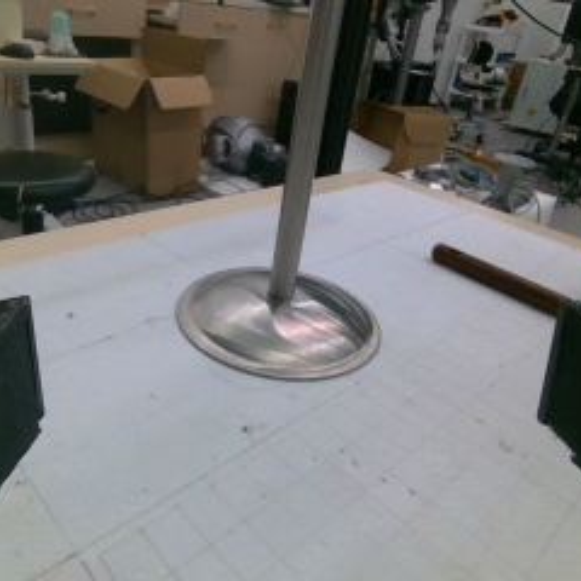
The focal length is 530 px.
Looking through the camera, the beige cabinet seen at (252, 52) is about 304.8 cm away.
